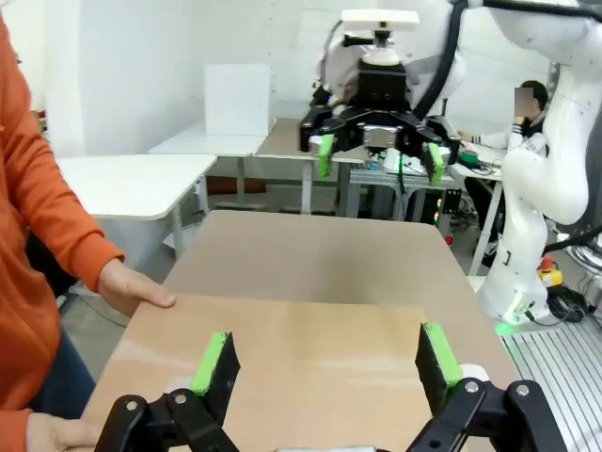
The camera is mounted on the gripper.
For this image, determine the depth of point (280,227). It's 0.795 meters away.
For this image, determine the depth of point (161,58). It's 2.057 meters away.
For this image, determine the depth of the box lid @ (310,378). It's 0.308 meters away.
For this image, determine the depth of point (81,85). It's 1.253 meters away.
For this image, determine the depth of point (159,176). It's 1.096 meters away.
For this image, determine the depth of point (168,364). It's 0.306 meters away.
